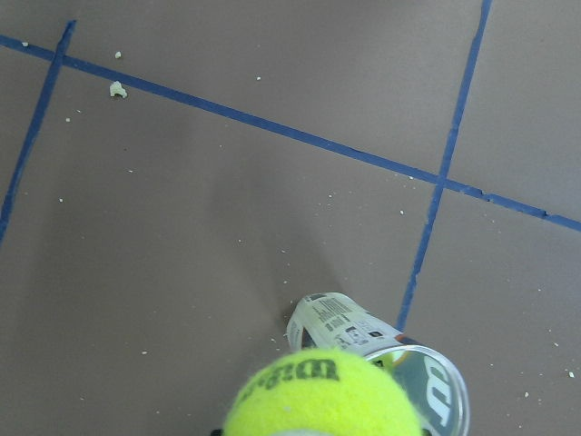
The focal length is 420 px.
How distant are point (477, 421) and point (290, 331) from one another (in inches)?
9.52

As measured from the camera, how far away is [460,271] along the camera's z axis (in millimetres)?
453

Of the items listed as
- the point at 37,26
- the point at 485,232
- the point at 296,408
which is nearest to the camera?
the point at 296,408

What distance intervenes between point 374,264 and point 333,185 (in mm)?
93

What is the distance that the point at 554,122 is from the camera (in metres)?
0.467

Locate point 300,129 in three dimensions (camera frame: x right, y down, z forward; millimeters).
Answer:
(11, -92, 431)

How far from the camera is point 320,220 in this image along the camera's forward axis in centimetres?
43.4

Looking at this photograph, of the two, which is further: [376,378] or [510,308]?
[510,308]

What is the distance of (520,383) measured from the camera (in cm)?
46.2

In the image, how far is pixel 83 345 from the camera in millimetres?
405

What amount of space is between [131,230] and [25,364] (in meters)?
0.160

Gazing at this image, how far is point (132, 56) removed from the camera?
41.1cm

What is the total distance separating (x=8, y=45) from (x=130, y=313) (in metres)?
0.280

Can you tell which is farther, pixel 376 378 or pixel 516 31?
pixel 516 31

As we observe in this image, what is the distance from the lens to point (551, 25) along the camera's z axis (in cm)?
46.6

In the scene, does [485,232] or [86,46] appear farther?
[485,232]

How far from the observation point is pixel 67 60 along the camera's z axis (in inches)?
15.88

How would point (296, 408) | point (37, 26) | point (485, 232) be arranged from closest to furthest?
point (296, 408)
point (37, 26)
point (485, 232)

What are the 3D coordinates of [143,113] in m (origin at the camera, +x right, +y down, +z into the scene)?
(-0.143, -0.104, 0.412)

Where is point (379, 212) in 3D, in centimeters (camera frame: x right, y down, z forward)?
(9.3, -0.8, 44.1)

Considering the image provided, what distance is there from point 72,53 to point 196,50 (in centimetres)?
11.8

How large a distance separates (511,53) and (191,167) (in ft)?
1.206

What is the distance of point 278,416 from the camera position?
0.129 meters
